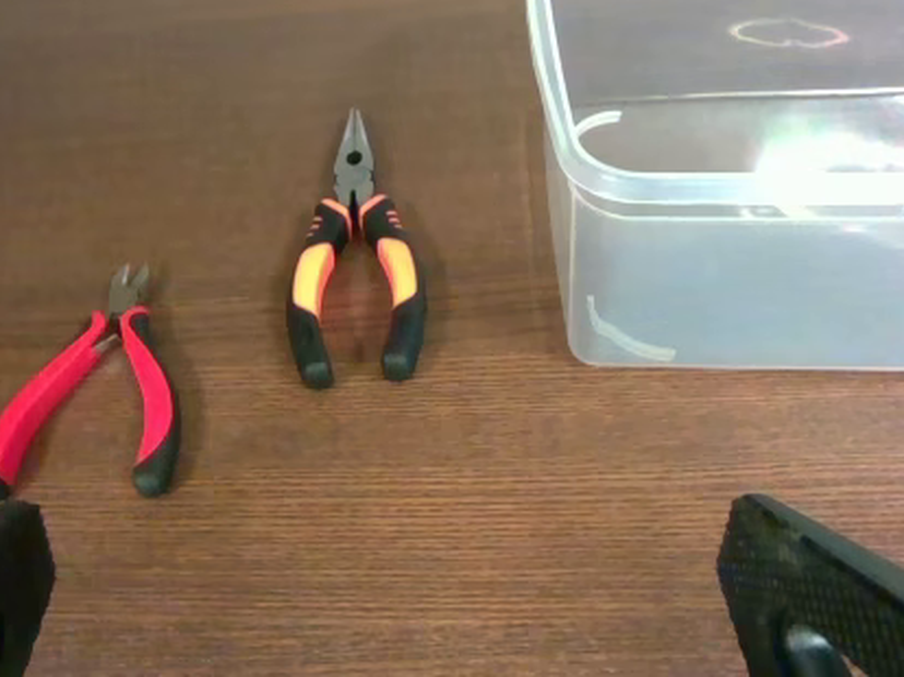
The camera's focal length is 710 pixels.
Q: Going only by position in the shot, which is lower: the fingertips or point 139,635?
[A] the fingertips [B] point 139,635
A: B
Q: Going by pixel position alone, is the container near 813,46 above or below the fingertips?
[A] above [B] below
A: A
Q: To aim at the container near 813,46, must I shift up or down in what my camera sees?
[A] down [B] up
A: B
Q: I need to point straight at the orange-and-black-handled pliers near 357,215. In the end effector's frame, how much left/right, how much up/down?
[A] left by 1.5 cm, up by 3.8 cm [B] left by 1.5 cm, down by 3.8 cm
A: B
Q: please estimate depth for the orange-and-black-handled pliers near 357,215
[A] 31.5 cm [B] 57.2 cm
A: A
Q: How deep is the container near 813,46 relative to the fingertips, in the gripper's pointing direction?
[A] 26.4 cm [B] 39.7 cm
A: A
